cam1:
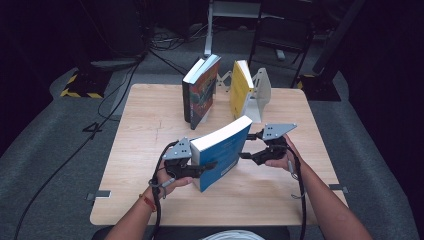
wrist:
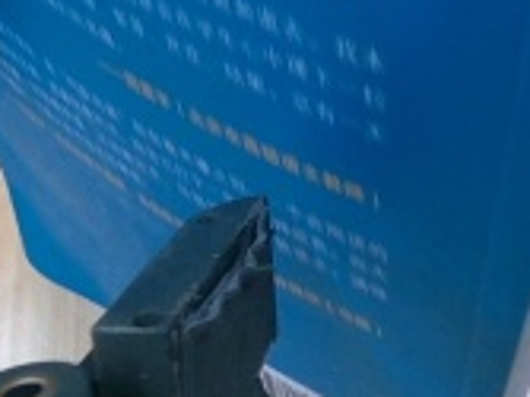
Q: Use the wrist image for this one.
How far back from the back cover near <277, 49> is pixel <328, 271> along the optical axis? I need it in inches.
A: 1.0
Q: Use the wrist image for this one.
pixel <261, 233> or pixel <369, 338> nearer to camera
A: pixel <261, 233>
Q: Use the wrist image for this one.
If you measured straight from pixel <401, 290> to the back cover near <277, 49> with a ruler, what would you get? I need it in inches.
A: 2.0
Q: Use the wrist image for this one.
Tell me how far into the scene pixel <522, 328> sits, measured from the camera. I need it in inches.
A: 4.5
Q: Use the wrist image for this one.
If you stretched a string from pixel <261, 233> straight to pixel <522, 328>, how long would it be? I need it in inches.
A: 2.0
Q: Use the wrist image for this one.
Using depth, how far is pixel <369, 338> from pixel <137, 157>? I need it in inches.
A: 2.6
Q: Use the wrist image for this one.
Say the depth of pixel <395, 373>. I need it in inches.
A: 5.8
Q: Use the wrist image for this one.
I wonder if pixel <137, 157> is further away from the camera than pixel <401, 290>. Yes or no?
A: yes
